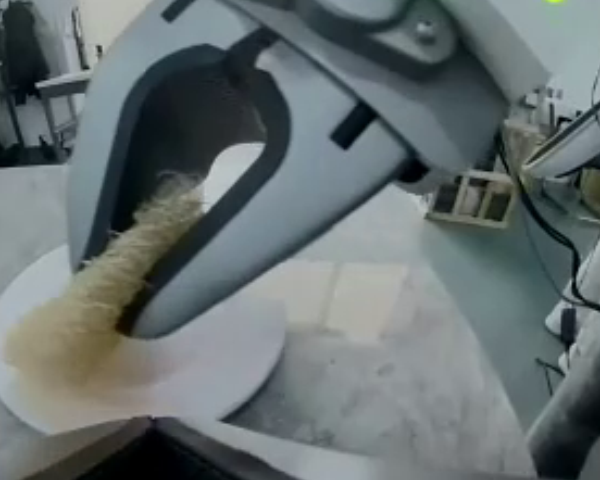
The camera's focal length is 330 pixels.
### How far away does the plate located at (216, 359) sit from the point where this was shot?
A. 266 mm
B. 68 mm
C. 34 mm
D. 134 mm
D

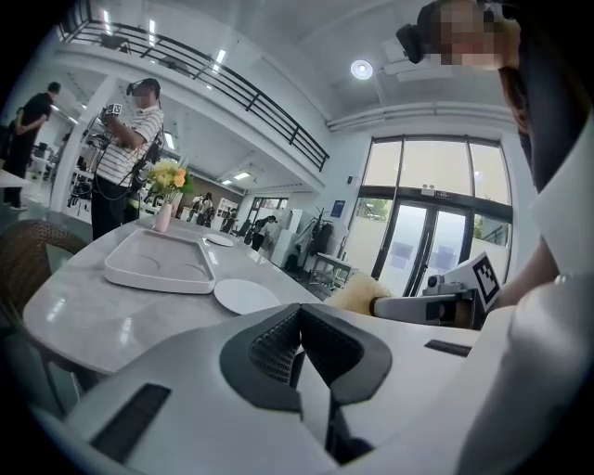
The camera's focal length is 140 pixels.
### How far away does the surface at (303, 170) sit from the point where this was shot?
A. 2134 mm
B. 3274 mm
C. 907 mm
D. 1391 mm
B

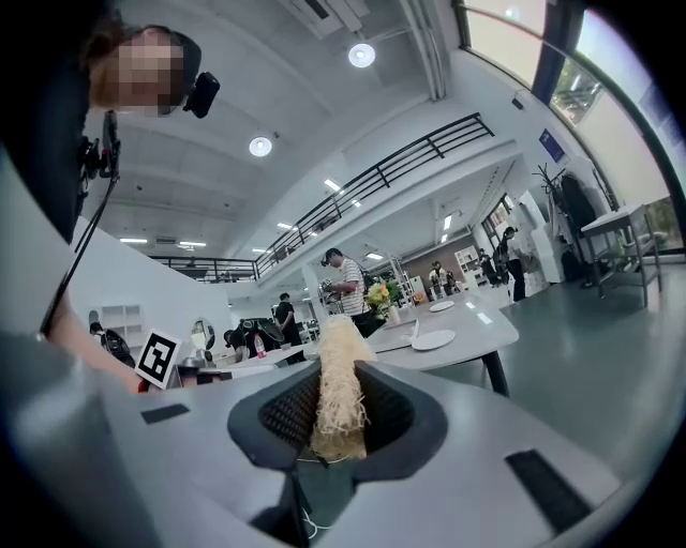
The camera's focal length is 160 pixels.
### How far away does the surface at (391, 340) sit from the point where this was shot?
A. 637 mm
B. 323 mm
A

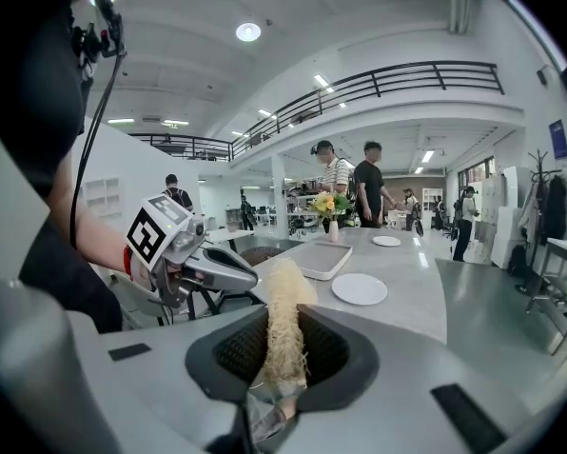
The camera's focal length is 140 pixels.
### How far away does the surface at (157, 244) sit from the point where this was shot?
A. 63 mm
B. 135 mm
B

